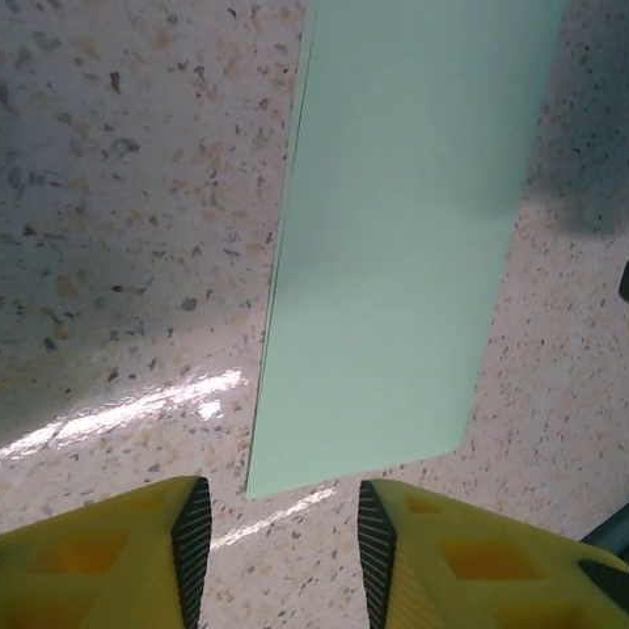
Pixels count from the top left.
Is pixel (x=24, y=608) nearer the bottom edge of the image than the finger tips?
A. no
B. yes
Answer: B. yes
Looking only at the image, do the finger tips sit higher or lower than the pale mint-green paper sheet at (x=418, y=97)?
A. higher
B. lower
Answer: B. lower
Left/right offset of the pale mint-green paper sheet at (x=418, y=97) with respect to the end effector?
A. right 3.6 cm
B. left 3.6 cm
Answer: A. right 3.6 cm
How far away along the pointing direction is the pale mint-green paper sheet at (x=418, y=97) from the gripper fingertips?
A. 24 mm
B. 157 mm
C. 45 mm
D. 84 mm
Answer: D. 84 mm
